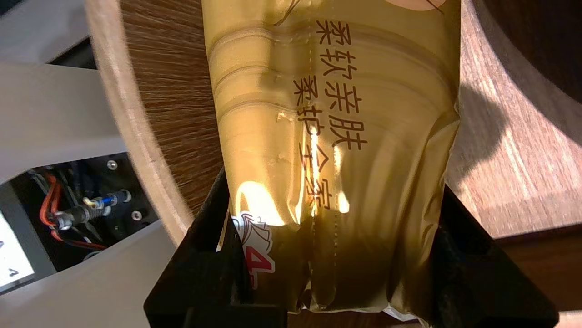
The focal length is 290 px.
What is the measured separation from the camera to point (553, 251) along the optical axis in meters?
0.160

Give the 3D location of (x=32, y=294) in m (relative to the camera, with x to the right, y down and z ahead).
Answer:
(-0.113, 0.056, 0.125)

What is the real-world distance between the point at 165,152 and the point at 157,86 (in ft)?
0.122

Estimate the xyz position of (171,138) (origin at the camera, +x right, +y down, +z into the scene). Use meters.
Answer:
(-0.069, -0.015, 0.166)

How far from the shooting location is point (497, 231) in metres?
0.183

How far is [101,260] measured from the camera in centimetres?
16.1

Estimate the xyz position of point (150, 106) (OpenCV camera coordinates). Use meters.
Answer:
(-0.078, -0.032, 0.160)

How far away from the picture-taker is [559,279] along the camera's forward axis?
14.4 centimetres

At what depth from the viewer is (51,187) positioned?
0.918 feet

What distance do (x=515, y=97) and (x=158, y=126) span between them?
0.203 metres

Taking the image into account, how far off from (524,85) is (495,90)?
0.014m

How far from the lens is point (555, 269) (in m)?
0.150

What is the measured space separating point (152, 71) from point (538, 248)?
0.241 m

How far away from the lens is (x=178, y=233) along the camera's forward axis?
0.155 metres

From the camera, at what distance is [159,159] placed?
159 mm

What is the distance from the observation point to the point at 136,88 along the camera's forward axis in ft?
0.507
